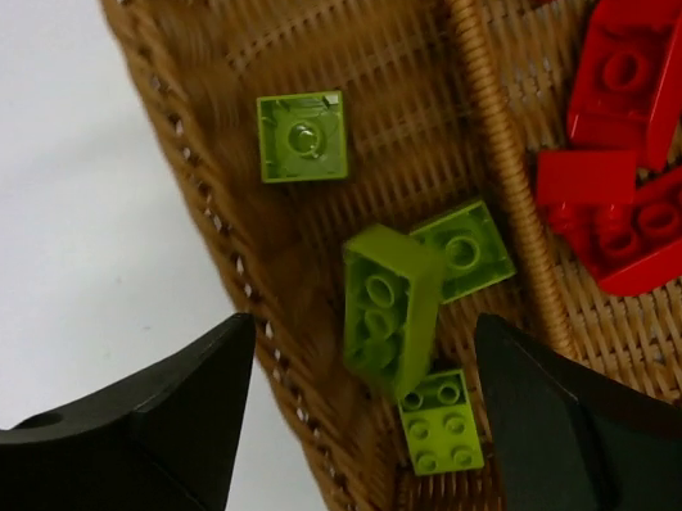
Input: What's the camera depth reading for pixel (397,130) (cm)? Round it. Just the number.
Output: 21
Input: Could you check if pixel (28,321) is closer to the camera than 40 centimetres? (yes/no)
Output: Yes.
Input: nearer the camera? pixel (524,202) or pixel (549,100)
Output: pixel (524,202)
